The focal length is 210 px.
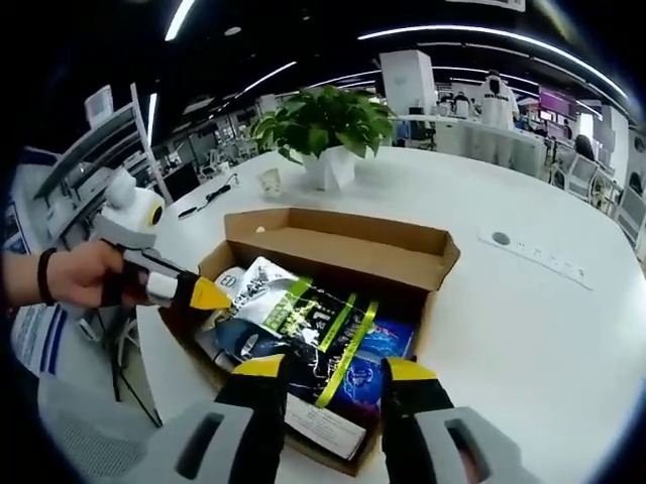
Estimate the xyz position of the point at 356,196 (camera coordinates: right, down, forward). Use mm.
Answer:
(61, -163, 527)

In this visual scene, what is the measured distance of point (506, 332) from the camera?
0.619 feet

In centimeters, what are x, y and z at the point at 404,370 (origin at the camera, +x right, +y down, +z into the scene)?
(3.2, 5.0, 8.3)

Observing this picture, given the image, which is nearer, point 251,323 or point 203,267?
point 251,323

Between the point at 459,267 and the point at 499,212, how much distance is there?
0.804 ft

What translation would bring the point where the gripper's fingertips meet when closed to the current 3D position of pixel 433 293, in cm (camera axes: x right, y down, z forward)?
(7.0, -2.8, 2.9)

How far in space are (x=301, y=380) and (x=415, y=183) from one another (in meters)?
0.567

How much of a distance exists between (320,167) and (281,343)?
483 mm

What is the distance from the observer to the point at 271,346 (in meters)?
0.174

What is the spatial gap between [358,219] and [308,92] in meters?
0.312

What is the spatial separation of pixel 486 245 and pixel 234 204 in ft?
2.435

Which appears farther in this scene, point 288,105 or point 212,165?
point 212,165

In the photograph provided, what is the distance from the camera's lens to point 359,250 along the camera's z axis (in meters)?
0.279

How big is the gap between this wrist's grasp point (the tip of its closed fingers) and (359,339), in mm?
48

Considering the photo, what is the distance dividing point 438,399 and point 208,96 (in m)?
6.579

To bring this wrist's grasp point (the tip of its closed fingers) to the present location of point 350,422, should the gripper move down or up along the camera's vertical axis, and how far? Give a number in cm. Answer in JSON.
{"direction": "down", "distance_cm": 5.8}

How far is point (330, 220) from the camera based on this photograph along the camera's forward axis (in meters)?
0.373

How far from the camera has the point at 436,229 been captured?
0.939 feet

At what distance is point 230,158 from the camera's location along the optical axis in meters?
4.374

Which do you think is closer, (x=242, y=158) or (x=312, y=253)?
(x=312, y=253)

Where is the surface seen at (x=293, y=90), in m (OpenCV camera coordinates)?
(-1.179, -5.042, 4.766)

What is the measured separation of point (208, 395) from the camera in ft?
0.639

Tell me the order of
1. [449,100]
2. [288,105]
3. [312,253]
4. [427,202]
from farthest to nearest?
[449,100] > [427,202] > [288,105] > [312,253]

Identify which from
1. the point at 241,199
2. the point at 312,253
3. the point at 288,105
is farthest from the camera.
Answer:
the point at 241,199

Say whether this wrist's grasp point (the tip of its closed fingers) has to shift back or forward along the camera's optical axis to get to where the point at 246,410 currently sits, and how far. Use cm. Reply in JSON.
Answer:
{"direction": "back", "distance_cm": 7.4}

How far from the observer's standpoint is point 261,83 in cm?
421.8

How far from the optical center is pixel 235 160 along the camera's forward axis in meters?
4.418
